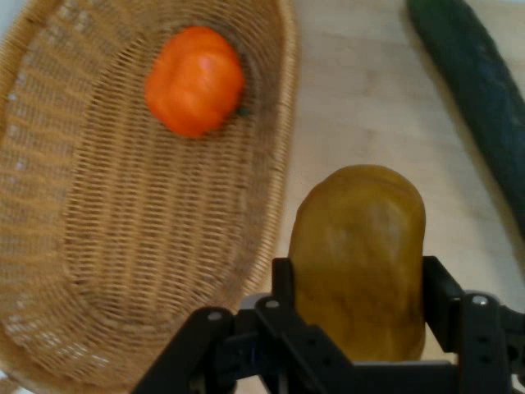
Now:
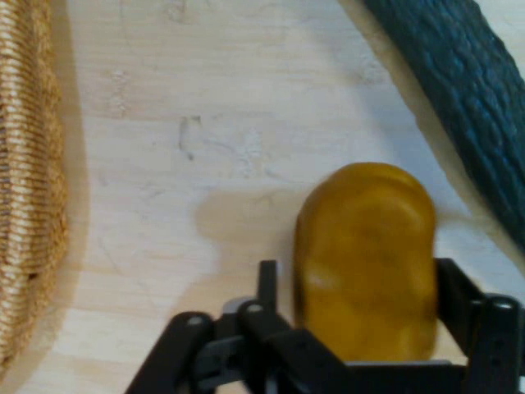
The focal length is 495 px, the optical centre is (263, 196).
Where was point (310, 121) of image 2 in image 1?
[438, 235]
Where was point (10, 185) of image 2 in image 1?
[262, 238]
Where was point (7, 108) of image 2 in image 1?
[272, 197]
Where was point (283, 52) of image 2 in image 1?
[427, 188]
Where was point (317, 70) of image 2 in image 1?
[449, 203]
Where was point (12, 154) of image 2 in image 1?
[268, 222]
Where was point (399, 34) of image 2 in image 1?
[509, 194]
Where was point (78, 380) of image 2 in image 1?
hidden
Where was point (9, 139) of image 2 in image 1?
[269, 214]
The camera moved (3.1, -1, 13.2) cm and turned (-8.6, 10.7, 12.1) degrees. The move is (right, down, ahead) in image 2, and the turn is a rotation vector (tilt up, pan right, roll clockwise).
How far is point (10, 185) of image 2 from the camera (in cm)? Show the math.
Match in image 1: (262, 238)
Lens distortion: small
With the camera's turn undone = (262, 238) rotated by (8.6, -10.7, -12.1) degrees = (170, 173)
Disparity in x = 170 − 10 = 160 px
Pixels from centre = 170 − 263 = -93 px
Depth = (focal length × move right − pixels from centre × move ahead) / disparity = (495 × 3.1 − (-93) × 13.2) / 160 = (1534.5 − (-1227.6)) / 160 = 2762.1 / 160 = 17.3 cm
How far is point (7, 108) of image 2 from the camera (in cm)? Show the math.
Match in image 1: (272, 197)
Lens distortion: small
With the camera's turn undone = (272, 197) rotated by (8.6, -10.7, -12.1) degrees = (171, 130)
Disparity in x = 171 − 7 = 164 px
Pixels from centre = 171 − 263 = -92 px
Depth = (focal length × move right − pixels from centre × move ahead) / disparity = (495 × 3.1 − (-92) × 13.2) / 164 = (1534.5 − (-1214.4)) / 164 = 2748.9 / 164 = 16.8 cm
